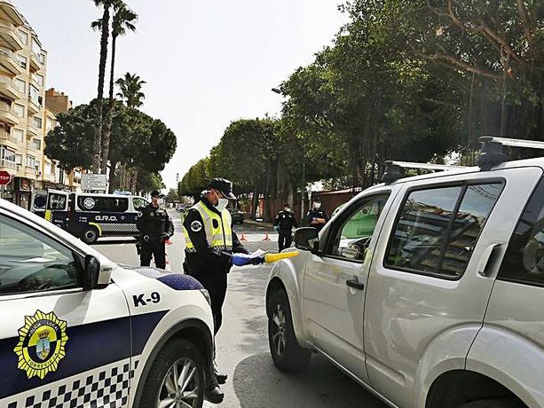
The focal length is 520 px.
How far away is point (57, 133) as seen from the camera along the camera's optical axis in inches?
2041

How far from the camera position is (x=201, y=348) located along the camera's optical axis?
346cm

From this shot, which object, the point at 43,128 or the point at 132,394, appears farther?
the point at 43,128

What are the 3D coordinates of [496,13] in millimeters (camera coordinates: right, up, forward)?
(5667, 4796, 13375)

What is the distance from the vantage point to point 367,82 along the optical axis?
20789mm

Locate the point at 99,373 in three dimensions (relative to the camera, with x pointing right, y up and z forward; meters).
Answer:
(-0.85, -0.84, 2.52)

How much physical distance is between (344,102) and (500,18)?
8860 millimetres

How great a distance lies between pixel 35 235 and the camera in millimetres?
2523

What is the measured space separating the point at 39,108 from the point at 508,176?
60.5 meters

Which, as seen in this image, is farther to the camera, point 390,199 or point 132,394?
point 390,199

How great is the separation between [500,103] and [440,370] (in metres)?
15.3

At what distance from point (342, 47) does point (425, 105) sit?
5109 millimetres

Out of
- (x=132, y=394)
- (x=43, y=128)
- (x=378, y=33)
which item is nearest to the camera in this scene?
(x=132, y=394)

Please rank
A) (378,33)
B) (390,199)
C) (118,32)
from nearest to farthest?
(390,199), (378,33), (118,32)

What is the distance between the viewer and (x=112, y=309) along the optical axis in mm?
2637

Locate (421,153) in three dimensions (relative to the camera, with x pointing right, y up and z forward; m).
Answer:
(7.99, 2.66, 28.03)

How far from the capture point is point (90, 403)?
97.6 inches

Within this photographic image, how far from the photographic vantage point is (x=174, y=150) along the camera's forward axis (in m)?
64.0

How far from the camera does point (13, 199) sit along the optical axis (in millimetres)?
34439

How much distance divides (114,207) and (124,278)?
18.0 m

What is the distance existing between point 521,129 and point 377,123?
9.03m

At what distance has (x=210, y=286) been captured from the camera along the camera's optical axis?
4870 millimetres

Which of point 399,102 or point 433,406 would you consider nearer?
point 433,406
